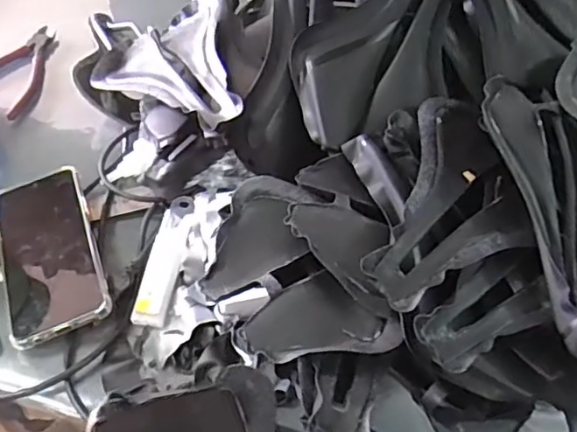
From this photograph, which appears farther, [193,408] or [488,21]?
[488,21]

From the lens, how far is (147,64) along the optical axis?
608 mm

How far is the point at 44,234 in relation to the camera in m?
0.511

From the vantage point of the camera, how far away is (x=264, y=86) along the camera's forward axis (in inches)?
20.62

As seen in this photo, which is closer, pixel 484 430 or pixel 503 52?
pixel 484 430

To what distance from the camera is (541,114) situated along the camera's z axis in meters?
0.486

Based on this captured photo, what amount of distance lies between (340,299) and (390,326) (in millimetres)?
39

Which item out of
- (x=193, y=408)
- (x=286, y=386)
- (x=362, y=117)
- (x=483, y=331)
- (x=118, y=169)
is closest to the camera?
(x=193, y=408)

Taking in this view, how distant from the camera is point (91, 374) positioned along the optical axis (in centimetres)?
45.2

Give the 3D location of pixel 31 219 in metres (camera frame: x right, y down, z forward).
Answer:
(-0.223, 0.004, 0.521)

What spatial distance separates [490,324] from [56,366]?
328 mm

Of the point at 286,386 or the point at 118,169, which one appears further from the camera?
the point at 118,169

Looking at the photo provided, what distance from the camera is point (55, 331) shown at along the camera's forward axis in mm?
454

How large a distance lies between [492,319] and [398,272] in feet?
0.241

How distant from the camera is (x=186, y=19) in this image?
2.147ft

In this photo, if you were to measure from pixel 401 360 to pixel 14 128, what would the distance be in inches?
19.48

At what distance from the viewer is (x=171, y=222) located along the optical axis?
529 millimetres

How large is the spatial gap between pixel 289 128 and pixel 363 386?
0.791ft

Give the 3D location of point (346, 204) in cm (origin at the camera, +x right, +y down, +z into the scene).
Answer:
(4.3, -0.9, 44.4)

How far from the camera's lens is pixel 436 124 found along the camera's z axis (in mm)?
475

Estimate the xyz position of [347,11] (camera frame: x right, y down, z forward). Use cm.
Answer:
(5.2, -18.0, 52.7)

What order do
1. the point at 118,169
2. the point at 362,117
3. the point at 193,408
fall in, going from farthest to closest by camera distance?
the point at 118,169 > the point at 362,117 > the point at 193,408

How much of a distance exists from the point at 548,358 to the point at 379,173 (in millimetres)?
185
